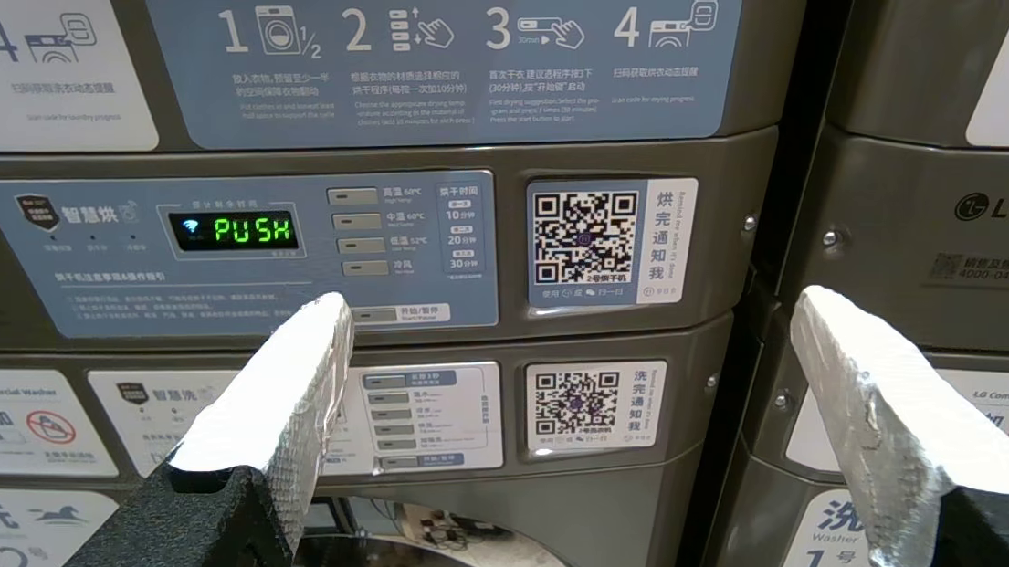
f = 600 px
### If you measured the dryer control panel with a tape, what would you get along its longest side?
That's around 27.9 cm.

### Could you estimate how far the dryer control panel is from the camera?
Roughly 34.9 cm from the viewpoint.

